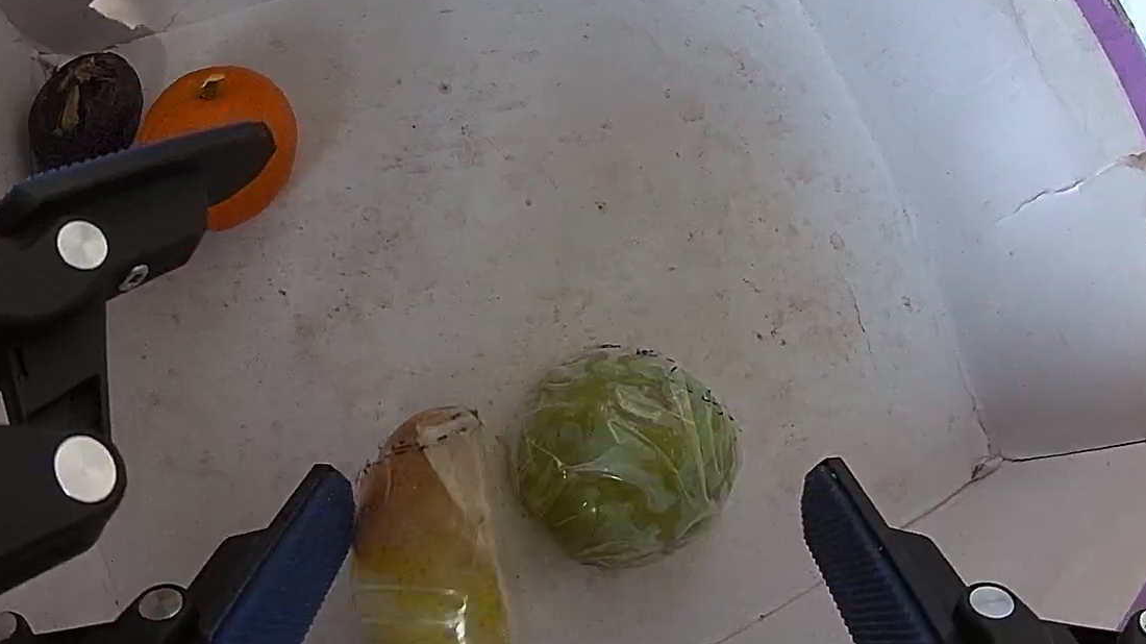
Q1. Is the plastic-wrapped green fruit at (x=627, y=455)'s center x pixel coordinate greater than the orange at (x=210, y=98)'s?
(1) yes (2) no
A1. 1

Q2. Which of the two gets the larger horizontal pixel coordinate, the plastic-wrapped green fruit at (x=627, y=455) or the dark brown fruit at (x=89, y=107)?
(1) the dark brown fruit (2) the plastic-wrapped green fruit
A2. 2

